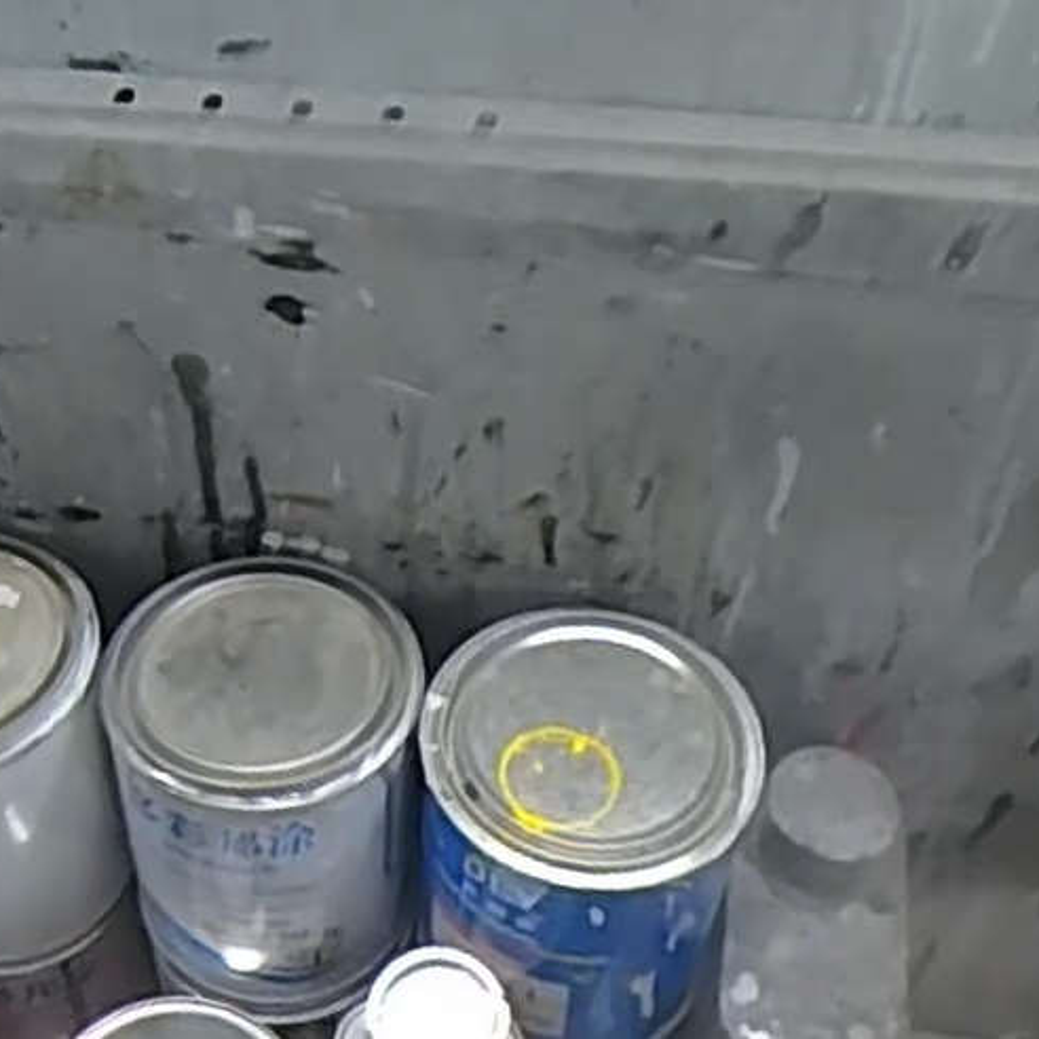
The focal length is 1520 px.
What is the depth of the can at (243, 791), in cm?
56.2
